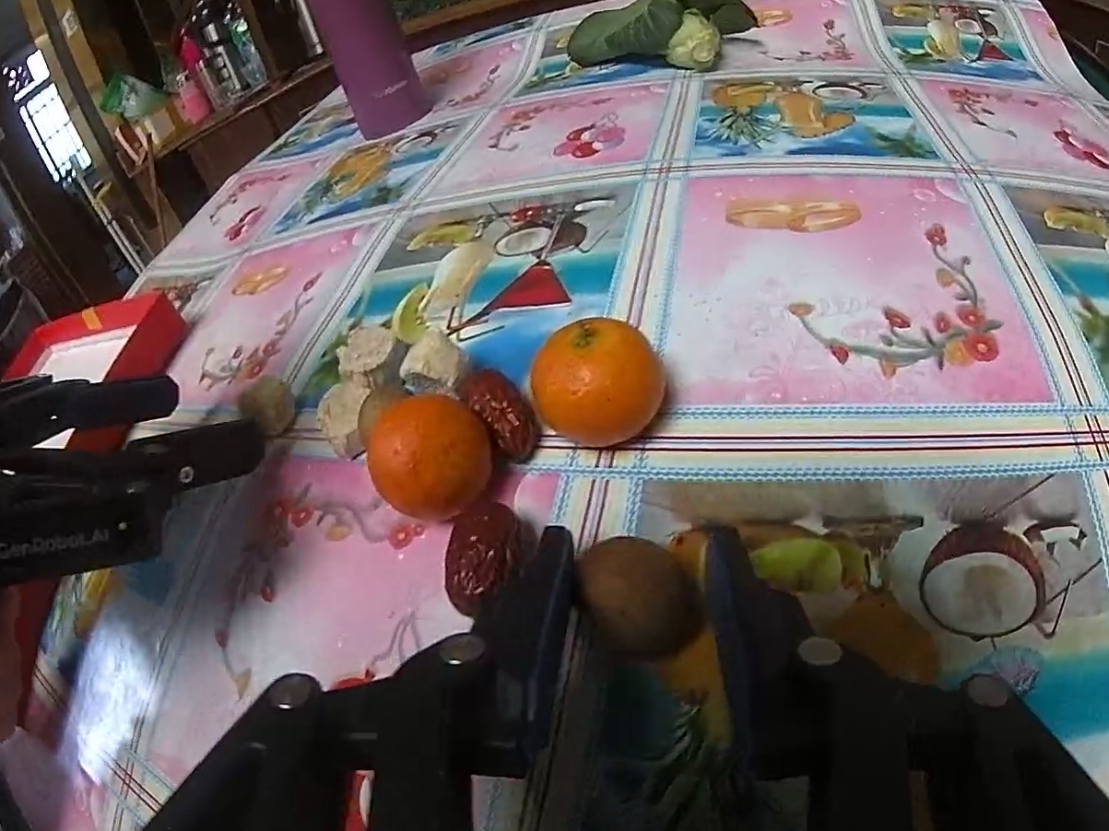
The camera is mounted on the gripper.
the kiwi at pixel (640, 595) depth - 10.9 centimetres.
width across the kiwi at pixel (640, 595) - 2.1 centimetres.
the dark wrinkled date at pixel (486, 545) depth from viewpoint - 12.6 centimetres.
